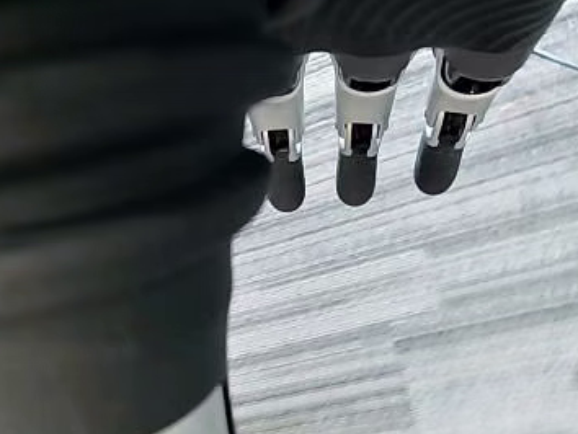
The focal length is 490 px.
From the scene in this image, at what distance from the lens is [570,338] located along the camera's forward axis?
0.51m

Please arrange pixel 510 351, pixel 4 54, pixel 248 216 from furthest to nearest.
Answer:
pixel 510 351 → pixel 248 216 → pixel 4 54

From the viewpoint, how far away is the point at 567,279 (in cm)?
52.2

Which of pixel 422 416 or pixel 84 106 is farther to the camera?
pixel 422 416

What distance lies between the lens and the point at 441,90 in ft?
0.44

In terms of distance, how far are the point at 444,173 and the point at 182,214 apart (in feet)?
0.44

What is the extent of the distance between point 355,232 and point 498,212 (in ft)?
0.56

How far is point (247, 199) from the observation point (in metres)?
0.07

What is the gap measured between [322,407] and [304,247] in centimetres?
19.9

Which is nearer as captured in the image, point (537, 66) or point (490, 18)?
point (490, 18)

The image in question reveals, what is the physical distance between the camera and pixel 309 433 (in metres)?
0.60

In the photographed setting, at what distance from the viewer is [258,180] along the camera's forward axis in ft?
0.22

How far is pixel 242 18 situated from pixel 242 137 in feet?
0.05

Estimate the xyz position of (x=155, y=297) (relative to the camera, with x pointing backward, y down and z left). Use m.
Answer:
(-0.060, 0.010, 0.016)

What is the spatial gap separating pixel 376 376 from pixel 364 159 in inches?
18.07

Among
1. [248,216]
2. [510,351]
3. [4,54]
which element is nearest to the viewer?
[4,54]

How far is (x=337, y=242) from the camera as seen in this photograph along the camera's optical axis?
61.7 cm

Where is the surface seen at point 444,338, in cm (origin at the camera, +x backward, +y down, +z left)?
(-55.7, 14.1, -18.1)

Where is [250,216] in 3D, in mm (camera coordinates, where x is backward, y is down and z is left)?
(-69, 0, 5)

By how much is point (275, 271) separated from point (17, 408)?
1.914ft

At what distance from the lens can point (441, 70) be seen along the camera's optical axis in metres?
0.13

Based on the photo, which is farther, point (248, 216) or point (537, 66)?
point (537, 66)

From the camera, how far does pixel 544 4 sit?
3.44 inches
